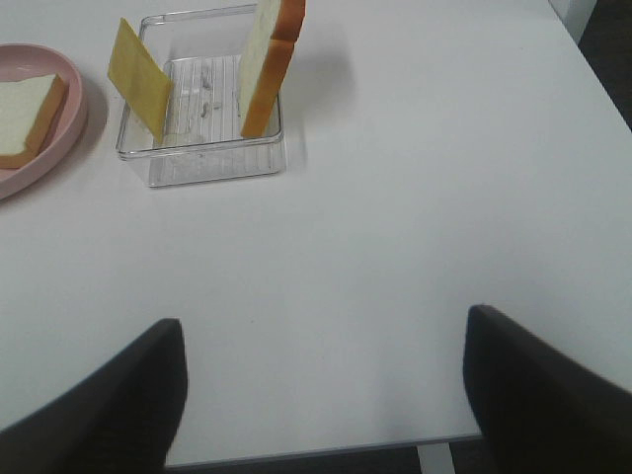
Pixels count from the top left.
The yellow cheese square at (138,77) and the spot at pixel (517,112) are 13.5 in apart.
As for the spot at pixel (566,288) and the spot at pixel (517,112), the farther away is the spot at pixel (517,112).
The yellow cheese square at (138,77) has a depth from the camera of 17.4 in.
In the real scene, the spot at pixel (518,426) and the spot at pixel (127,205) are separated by 15.2 in, point to point.
